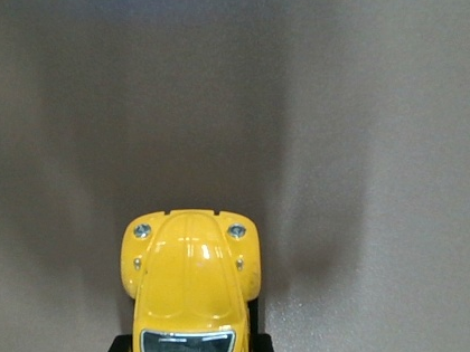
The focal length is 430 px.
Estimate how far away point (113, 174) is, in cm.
15.3
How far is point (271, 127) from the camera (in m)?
0.148
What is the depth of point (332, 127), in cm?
14.8
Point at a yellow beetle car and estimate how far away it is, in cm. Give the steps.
Location: (188, 341)
Endpoints: (133, 336), (248, 336)
Apparent size = 248 - 133 = 115 px
Real size ≈ 3.4 cm
Depth = focal length * real size / apparent size = 430 * 3.4 / 115 = 12.7 cm
